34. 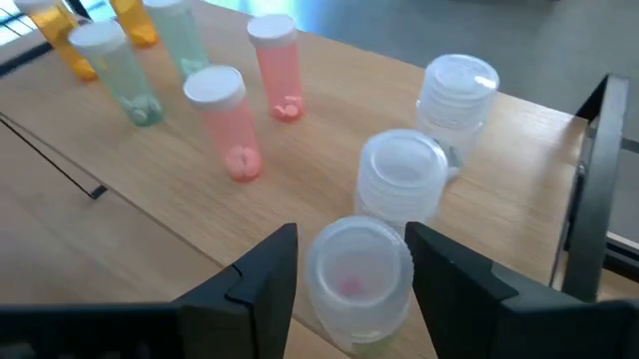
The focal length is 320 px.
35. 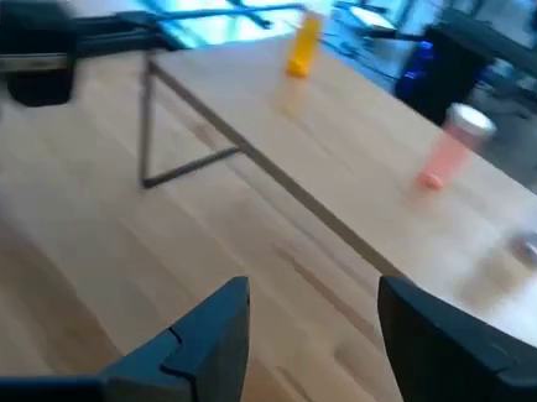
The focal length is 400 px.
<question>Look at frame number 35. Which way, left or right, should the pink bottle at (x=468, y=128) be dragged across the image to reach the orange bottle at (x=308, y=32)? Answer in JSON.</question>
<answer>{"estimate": "left"}</answer>
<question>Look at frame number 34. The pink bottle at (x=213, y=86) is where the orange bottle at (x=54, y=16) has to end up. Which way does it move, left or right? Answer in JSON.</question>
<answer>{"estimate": "right"}</answer>
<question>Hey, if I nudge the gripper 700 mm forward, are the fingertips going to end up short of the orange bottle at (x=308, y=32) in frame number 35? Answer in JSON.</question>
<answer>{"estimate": false}</answer>
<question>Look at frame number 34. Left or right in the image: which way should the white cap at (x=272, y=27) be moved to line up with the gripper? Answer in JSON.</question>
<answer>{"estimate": "right"}</answer>
